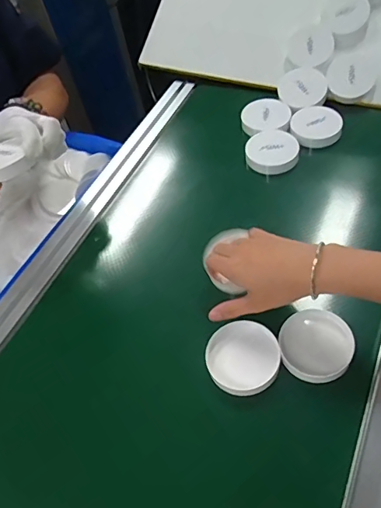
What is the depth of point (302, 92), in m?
0.717
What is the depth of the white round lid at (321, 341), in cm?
48.6
